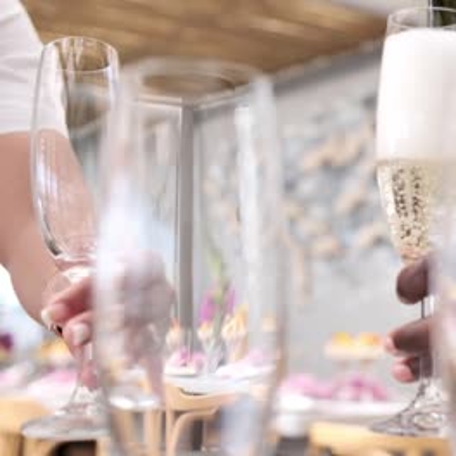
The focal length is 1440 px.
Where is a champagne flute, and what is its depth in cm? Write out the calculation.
Location: (424, 156)
Edges: (417, 432), (430, 7)
Apparent span = √((430 − 417)² + (432 − 7)²) = 425 px
Real span ≈ 22.0 cm
Depth = focal length × real span ÷ apparent span = 1440 × 22.0 ÷ 425 = 74.5 cm
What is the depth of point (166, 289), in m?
0.521
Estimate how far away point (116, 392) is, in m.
0.506
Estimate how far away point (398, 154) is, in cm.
76.3
